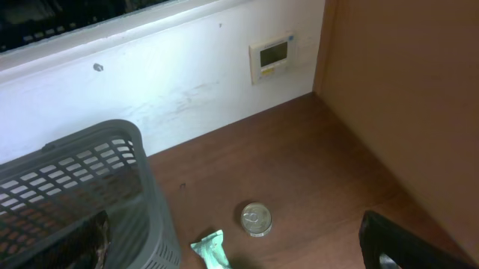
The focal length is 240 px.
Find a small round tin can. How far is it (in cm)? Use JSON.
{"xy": [257, 220], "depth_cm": 57.8}
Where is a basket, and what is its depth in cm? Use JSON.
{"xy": [85, 176], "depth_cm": 53.7}
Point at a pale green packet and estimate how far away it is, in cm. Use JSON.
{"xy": [208, 247], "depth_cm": 53.5}
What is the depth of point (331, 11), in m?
0.628
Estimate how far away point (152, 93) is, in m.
0.601
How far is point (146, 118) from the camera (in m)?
0.652
